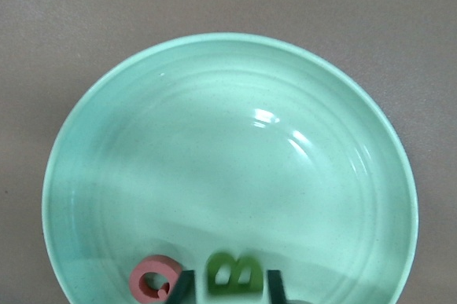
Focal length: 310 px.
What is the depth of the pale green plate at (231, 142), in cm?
16.0
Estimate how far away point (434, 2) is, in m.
0.156
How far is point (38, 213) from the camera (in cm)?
19.0
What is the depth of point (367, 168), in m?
0.164
